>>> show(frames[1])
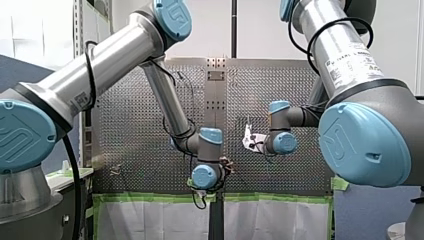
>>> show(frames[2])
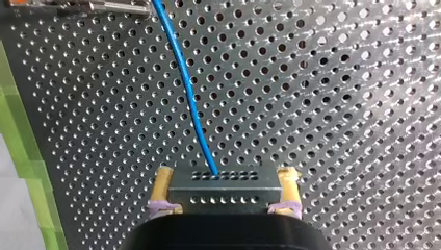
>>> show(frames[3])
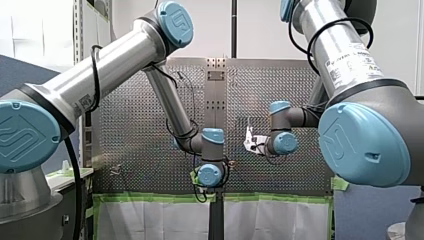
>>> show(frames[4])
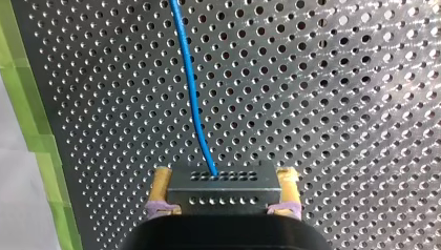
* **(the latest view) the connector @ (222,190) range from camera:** 11.0 centimeters
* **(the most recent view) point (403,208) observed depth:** 35.4 centimeters
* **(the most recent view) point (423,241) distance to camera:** 36.1 centimeters
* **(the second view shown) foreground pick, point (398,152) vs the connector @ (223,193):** the connector @ (223,193)
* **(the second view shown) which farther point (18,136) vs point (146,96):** point (18,136)
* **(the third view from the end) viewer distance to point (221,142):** 37.0 centimeters
